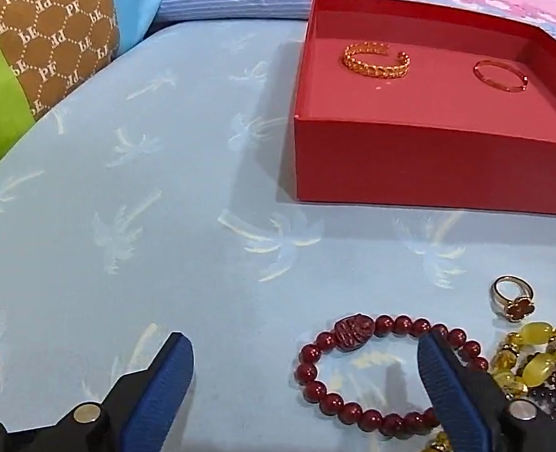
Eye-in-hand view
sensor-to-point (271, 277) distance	6.5 inches
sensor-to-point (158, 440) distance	3.2 inches
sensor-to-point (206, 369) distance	5.4 inches
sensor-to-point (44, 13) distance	9.3 inches
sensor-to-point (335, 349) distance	5.5 inches
